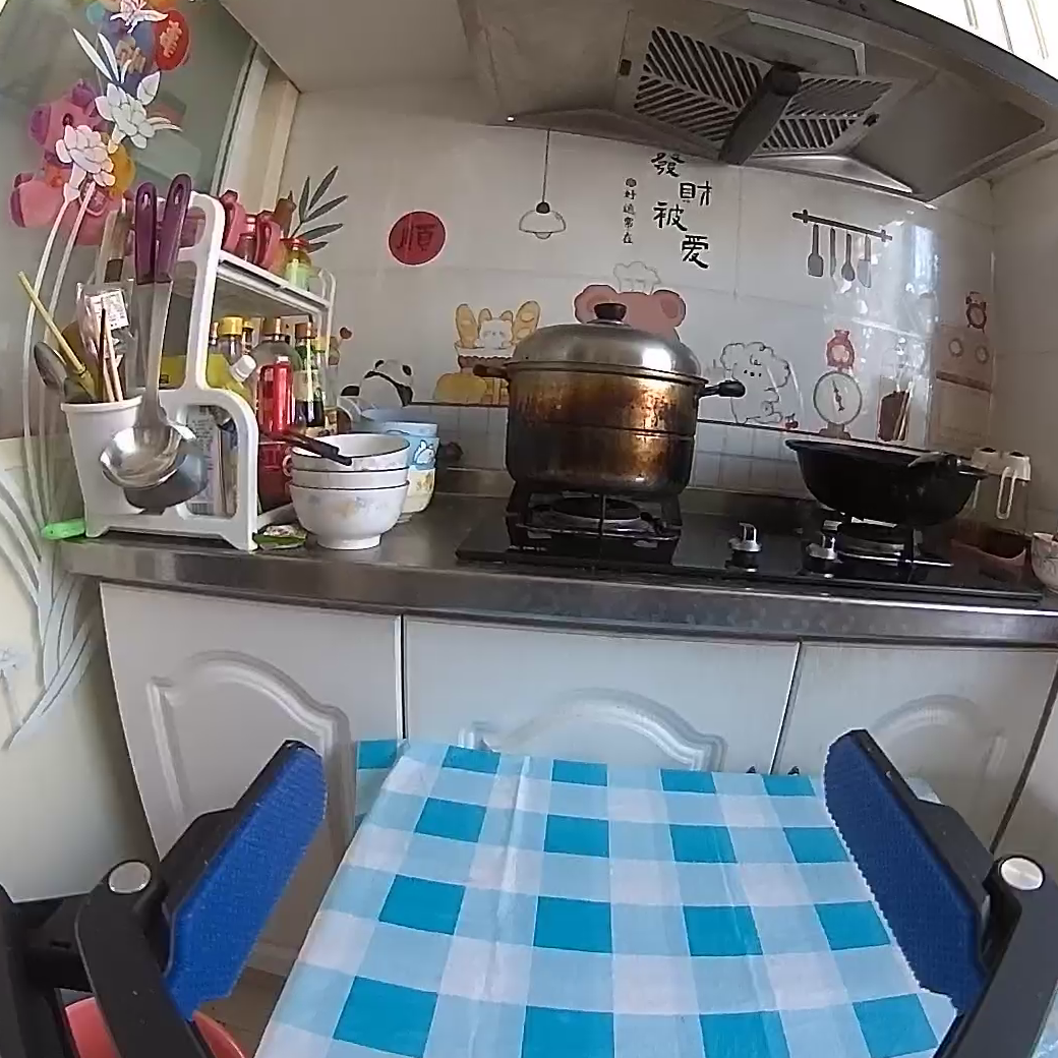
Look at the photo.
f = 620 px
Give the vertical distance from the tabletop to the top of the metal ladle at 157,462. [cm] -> Its top is 52.6 cm up.
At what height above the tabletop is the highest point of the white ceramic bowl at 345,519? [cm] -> Its top is 25.5 cm up.
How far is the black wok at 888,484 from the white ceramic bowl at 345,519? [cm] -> Somewhere around 66.6 cm.
